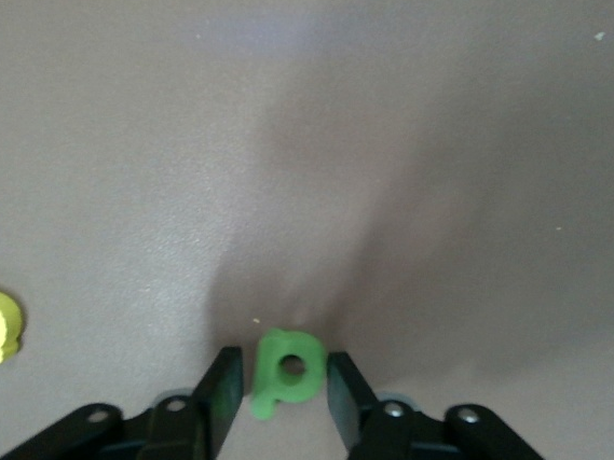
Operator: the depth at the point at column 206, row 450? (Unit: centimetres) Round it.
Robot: Depth: 12 cm.
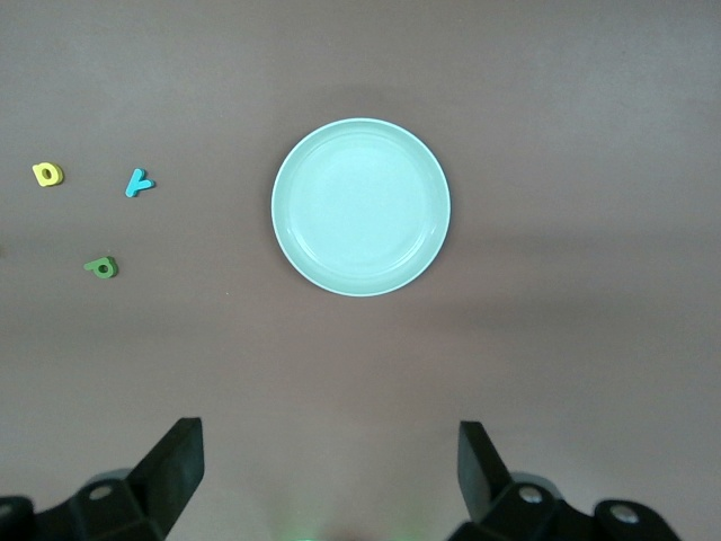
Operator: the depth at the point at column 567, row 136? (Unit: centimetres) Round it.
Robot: Depth: 49 cm.
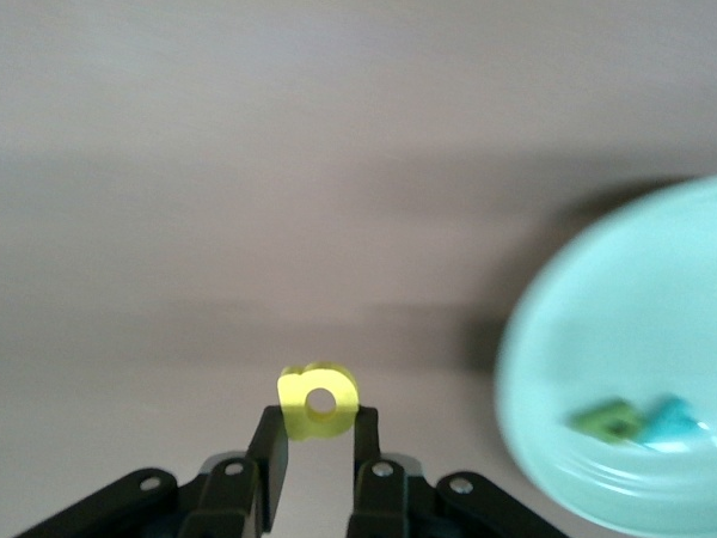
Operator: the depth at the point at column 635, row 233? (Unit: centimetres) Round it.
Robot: Depth: 22 cm.
